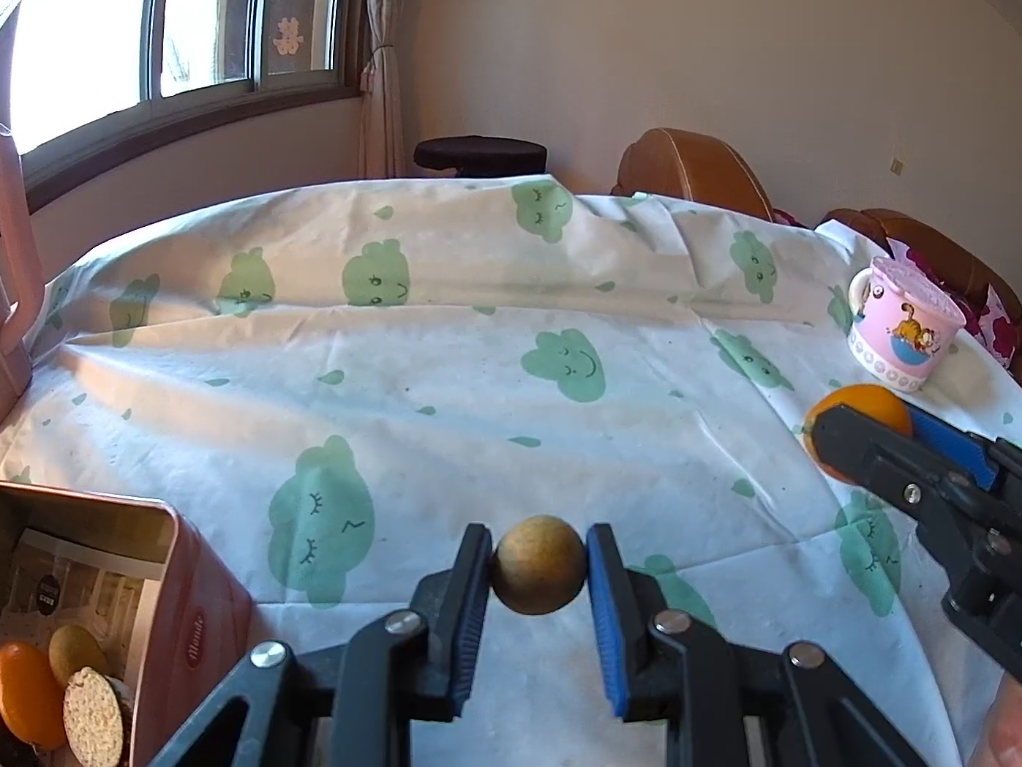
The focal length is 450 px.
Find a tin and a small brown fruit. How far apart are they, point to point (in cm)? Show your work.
Tin: at (183, 626), depth ≈ 8.0 cm
Small brown fruit: at (540, 574), depth ≈ 10.4 cm
Gap across the image ≈ 9.3 cm
Depth gap = 10.4 - 8.0 = 2.4 cm
Distance = sqrt(gap across the image^2 + depth gap^2) = sqrt(9.3^2 + 2.4^2) = 9.6 cm
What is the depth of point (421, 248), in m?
0.26
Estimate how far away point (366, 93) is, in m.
1.57
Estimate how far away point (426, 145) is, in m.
1.68
